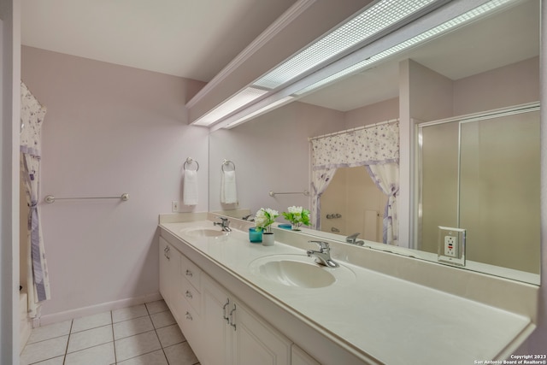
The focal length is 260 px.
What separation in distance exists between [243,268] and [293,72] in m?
1.17

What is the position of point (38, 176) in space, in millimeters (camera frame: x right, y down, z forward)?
(-1893, -48, 2074)

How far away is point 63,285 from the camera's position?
2328 millimetres

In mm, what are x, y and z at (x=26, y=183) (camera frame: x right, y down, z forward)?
(-1865, 6, 1951)

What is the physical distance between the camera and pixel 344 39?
1207 millimetres

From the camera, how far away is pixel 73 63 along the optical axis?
2.33 metres

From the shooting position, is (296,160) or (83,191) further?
(83,191)

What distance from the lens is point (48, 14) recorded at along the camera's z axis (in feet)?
5.81

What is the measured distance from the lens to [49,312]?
7.47 ft

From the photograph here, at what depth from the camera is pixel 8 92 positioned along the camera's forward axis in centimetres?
97

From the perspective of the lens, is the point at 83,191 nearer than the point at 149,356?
No

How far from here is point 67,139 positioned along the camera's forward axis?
2.30 m

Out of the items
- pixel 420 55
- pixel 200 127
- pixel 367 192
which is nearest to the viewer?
pixel 420 55

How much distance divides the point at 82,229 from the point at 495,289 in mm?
2945

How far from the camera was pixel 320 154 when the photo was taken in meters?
1.69

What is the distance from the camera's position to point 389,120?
1.30m

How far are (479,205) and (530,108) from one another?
1.22 feet

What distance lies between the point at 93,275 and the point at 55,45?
6.74 feet

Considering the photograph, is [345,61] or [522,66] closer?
[522,66]

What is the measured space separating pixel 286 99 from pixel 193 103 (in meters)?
1.30

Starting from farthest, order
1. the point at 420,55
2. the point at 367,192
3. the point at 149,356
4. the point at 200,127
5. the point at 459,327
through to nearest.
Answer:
the point at 200,127, the point at 149,356, the point at 367,192, the point at 420,55, the point at 459,327

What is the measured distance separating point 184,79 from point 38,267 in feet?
7.07

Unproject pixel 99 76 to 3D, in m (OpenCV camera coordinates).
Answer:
(-1.65, -1.00, 2.44)
